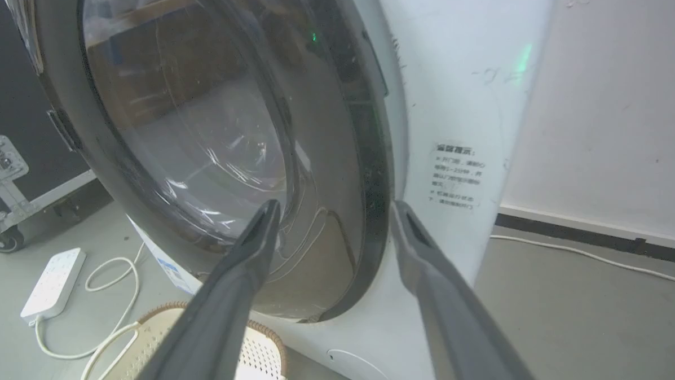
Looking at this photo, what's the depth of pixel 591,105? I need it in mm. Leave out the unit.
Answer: 537
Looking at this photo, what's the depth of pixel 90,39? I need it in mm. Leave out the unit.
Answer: 286
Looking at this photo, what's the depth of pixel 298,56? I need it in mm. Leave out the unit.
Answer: 129
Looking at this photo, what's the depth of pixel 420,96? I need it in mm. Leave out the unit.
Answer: 165
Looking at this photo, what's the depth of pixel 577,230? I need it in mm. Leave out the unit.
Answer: 678
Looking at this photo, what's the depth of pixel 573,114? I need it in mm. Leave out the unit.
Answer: 559
